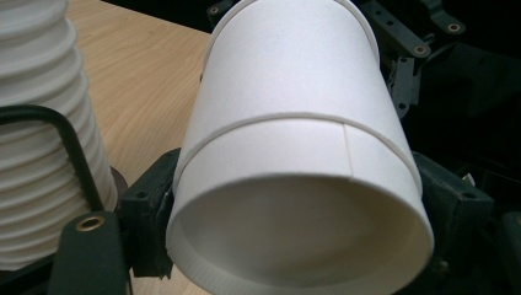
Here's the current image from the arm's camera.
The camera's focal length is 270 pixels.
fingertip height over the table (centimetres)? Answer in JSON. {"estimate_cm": 12.4}
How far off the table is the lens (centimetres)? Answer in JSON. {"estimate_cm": 20.4}
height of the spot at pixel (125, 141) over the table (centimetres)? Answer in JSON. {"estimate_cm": 0.0}
